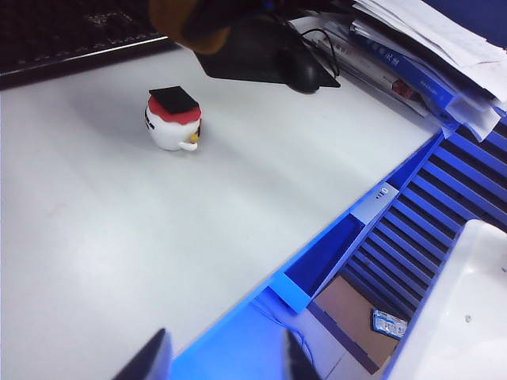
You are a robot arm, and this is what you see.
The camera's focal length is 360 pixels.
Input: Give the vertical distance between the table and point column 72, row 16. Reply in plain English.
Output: Measured up from the table, point column 72, row 16 is at 1.5in.
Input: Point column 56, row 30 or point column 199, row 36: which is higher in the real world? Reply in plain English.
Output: Of point column 56, row 30 and point column 199, row 36, point column 199, row 36 is higher.
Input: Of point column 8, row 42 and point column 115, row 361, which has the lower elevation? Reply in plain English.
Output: The one that's lower is point column 115, row 361.
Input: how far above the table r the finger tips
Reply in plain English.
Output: The tool tip's height over the table is 5.8in.
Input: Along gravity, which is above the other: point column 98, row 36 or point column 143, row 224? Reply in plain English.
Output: The one that's higher is point column 98, row 36.
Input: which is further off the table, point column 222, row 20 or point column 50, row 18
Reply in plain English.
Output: The one that's higher is point column 222, row 20.
